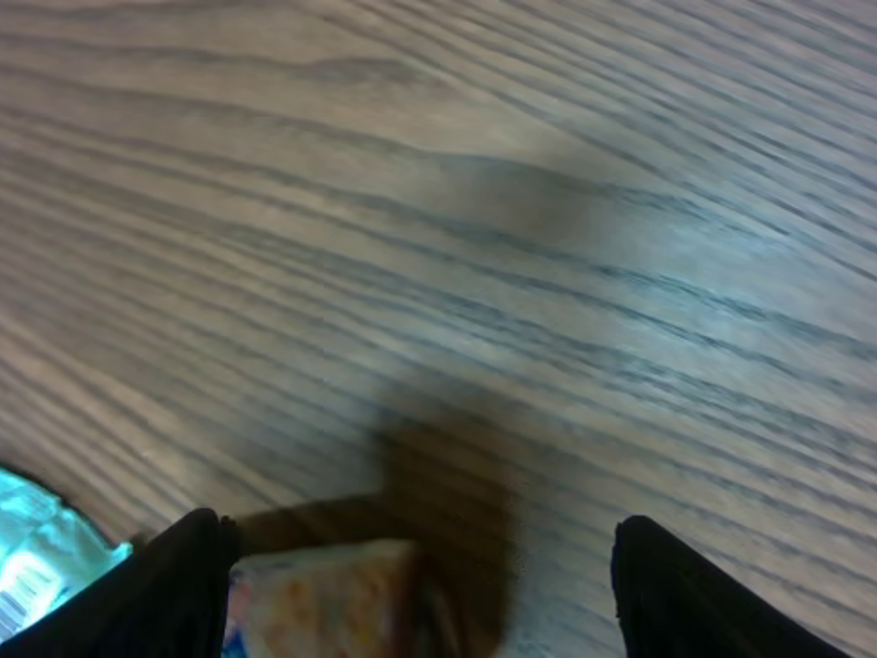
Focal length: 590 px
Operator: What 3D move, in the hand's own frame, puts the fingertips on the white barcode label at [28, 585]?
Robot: left 11.4cm, down 6.3cm and forward 4.6cm
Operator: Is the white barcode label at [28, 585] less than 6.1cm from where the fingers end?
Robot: no
